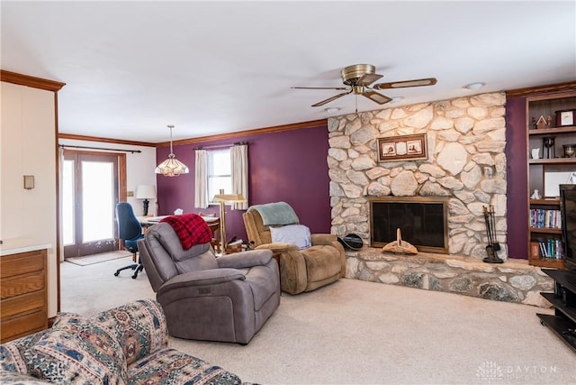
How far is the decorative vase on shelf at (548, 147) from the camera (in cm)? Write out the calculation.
Opposite edges: (548, 136), (548, 158)
Real span ≈ 25.3 cm
Span in the image = 158 − 136 = 22 px
Focal length ≈ 330 px
Depth = focal length × real span / span in the image = 330 × 25.3 / 22 = 379.5 cm
